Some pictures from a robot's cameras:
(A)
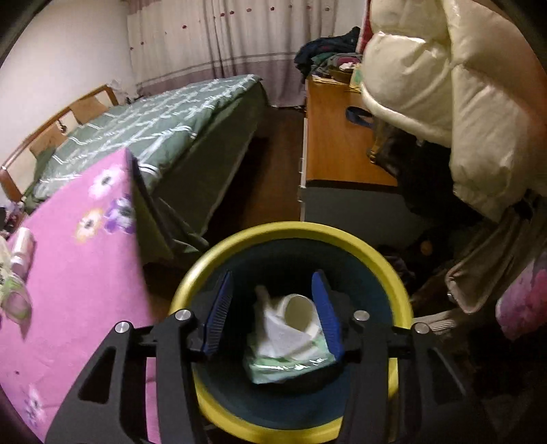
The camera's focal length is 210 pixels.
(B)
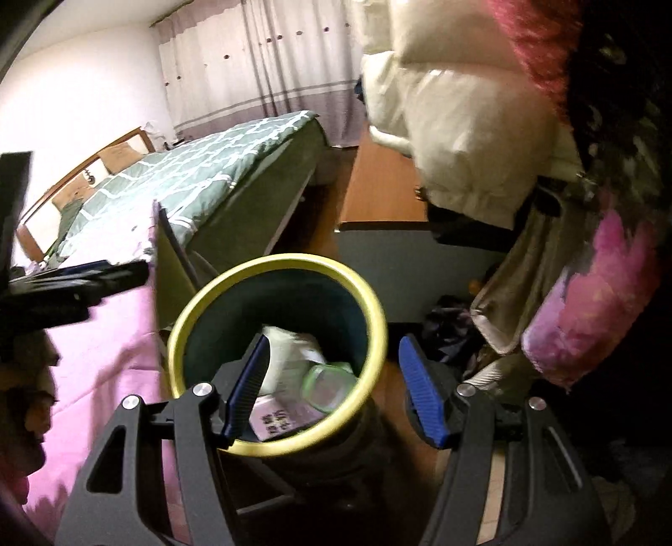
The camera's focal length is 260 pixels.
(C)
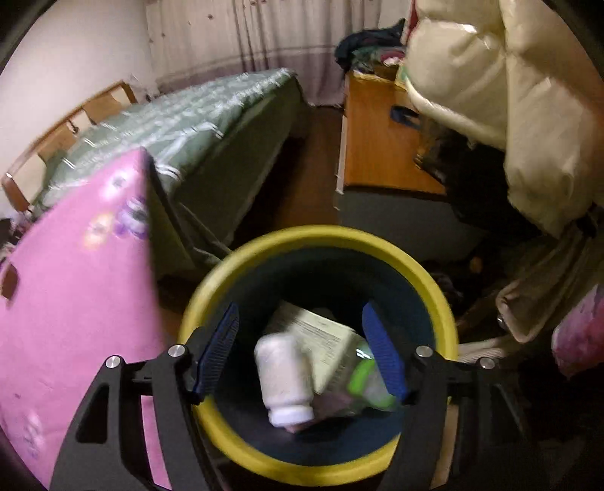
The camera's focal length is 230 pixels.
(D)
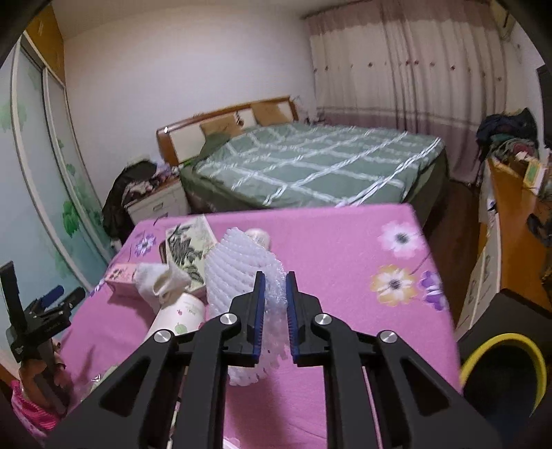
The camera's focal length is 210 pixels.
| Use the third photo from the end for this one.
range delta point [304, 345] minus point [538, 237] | 0.4 feet. |
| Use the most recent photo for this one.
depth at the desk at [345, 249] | 1.0 feet. |
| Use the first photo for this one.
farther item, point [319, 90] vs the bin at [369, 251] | Point [319, 90]. |
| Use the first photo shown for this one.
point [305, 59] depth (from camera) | 5.0 feet. |
